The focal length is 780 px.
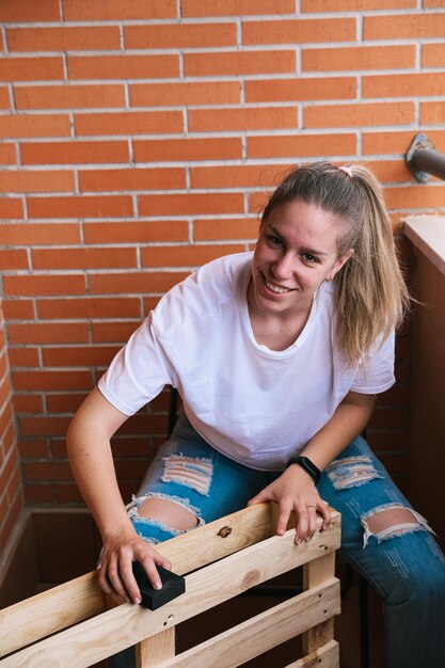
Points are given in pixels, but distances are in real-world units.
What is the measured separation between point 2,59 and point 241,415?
129cm

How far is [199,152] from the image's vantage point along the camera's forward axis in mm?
2371

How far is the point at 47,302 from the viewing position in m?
2.52

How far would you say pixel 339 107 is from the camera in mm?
2334

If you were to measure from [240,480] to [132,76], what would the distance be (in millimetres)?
1225

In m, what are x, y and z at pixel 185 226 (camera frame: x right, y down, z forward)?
(-0.12, -0.34, 2.45)

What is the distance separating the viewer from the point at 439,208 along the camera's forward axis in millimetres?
2438

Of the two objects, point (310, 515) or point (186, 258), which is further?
point (186, 258)

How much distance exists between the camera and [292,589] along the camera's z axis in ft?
7.27

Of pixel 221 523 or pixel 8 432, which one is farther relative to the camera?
pixel 8 432

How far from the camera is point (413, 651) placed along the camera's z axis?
1719mm

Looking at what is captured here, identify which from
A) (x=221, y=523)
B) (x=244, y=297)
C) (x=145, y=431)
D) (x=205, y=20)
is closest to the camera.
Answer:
(x=221, y=523)

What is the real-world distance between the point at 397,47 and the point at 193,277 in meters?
0.98

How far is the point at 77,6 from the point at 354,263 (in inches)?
45.0

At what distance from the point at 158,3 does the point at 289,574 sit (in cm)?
193

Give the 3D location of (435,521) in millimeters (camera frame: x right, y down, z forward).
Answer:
(663, 582, 2410)

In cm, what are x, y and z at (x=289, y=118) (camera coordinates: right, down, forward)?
(20, -65, 234)

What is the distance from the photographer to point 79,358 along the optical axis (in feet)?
8.48

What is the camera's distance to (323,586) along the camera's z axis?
157 centimetres

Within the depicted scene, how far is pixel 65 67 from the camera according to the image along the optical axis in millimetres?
2297

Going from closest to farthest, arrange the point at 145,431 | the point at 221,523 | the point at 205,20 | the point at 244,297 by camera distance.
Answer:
the point at 221,523, the point at 244,297, the point at 205,20, the point at 145,431

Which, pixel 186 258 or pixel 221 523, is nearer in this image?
pixel 221 523

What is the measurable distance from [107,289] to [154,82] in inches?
26.0
